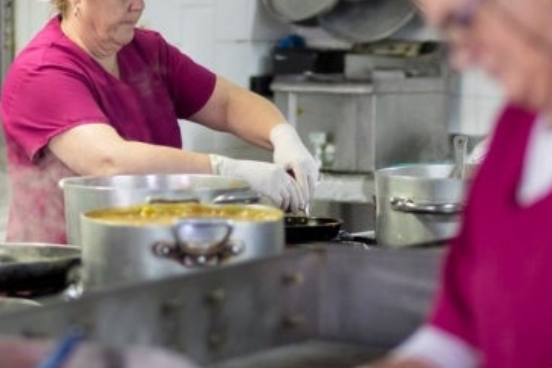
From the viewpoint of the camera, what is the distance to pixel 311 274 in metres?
3.18

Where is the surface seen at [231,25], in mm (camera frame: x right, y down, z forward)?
(-174, -622, 7296)

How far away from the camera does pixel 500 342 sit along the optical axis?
2188mm

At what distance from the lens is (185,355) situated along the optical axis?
9.42 ft

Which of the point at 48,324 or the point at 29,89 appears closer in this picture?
the point at 48,324

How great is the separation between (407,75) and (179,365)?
4.88 meters

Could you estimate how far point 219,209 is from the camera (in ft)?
12.0

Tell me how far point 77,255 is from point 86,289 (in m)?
0.33

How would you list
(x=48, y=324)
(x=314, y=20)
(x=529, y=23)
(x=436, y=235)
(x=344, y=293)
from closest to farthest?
1. (x=529, y=23)
2. (x=48, y=324)
3. (x=344, y=293)
4. (x=436, y=235)
5. (x=314, y=20)

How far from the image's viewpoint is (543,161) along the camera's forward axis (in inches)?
85.6

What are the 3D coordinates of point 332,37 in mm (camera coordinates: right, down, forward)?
(225, -584, 7417)

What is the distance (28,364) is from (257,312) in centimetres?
78

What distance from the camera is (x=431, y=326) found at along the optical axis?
2363 millimetres

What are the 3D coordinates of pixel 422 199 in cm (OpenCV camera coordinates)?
(34, 4, 437)

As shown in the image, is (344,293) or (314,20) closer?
(344,293)

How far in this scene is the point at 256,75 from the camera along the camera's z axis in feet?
24.4

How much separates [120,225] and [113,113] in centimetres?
142

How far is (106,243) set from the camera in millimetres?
3253

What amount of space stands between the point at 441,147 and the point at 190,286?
434 centimetres

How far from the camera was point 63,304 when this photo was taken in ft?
8.77

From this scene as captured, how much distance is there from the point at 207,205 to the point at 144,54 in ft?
3.81

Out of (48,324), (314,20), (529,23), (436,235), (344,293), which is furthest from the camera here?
(314,20)

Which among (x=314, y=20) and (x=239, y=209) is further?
(x=314, y=20)
